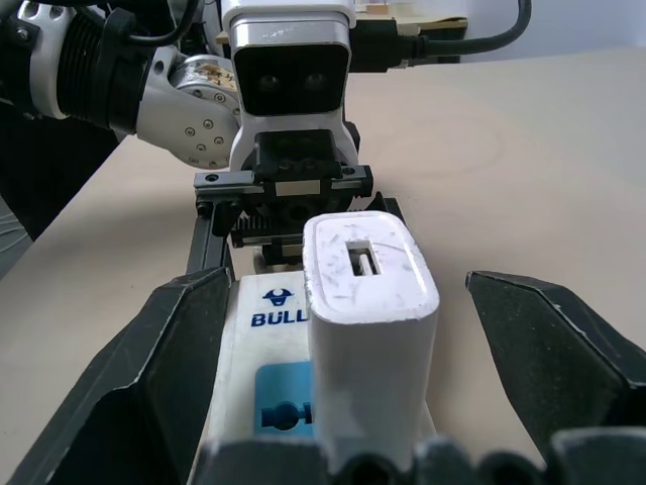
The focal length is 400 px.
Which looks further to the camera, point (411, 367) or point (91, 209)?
point (91, 209)

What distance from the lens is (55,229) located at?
26.2 centimetres

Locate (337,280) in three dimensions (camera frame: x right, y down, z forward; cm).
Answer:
(0.4, 0.7, 7.4)

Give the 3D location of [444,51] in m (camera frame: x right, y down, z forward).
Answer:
(0.053, -0.079, 0.165)

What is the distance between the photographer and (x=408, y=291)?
69 millimetres

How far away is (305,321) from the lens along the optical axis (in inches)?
5.06

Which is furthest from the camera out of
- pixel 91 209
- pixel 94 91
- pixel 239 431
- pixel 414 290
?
pixel 91 209

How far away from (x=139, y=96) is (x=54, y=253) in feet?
0.356

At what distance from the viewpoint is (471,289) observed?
0.338ft

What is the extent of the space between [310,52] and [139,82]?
0.123 meters

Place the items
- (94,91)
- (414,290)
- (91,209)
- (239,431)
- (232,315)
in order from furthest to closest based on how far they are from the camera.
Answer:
(91,209), (94,91), (232,315), (239,431), (414,290)

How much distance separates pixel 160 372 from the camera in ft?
0.201

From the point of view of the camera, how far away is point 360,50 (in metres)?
0.156

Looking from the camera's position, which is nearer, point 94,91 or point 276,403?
point 276,403

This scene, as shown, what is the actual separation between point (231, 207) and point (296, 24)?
2.79 inches

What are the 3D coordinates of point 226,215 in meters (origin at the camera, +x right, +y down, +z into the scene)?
(-0.037, -0.011, 0.161)

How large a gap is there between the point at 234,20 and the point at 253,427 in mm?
124

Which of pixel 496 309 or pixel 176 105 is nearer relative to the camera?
pixel 496 309

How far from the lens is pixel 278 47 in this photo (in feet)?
0.434

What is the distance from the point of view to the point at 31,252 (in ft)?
0.792

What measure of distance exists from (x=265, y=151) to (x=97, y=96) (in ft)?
0.381

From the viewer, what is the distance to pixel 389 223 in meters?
0.086

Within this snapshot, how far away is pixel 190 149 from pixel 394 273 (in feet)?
0.646
